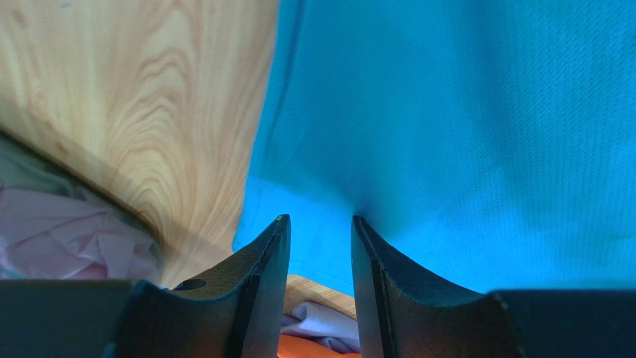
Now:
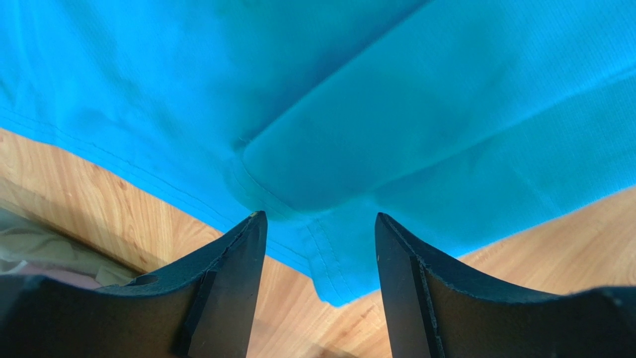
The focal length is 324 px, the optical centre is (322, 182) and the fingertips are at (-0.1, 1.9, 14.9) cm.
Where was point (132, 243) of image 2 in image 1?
[42, 121]
